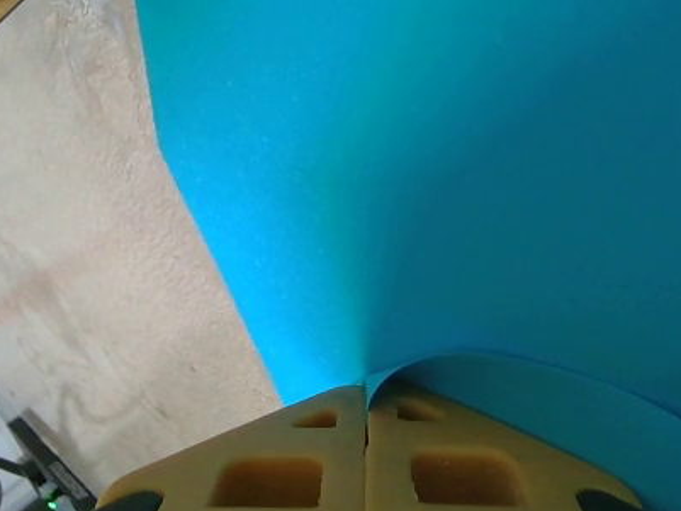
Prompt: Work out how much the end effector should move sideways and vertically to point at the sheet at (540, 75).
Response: Right by 13mm, then up by 56mm.

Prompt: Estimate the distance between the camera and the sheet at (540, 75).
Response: Approx. 52mm.

